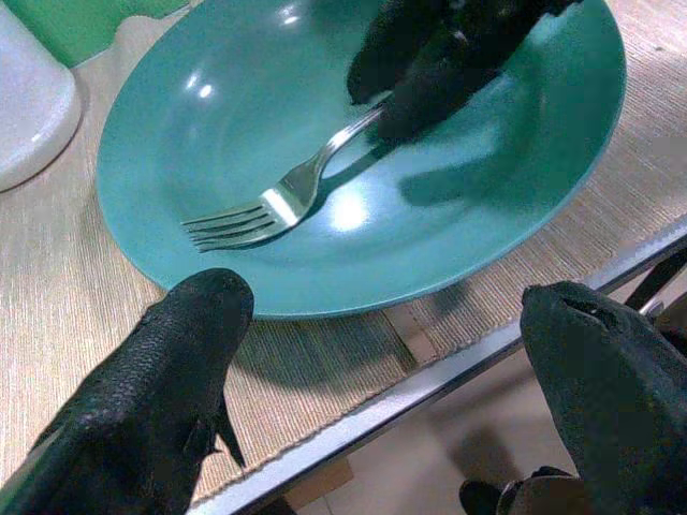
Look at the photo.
How far are the surface at [68, 211] and the silver fork @ [281, 200] from each other? [inches] Format: JSON
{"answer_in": 5.3}
Say which is more distant from the camera: the surface at [651, 407] or the silver fork @ [281, 200]. Format: JSON
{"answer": "silver fork @ [281, 200]"}
what is the distance from camera to the surface at [68, 211] minus the distance to the surface at [293, 234]
[inches] Format: JSON
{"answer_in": 2.3}
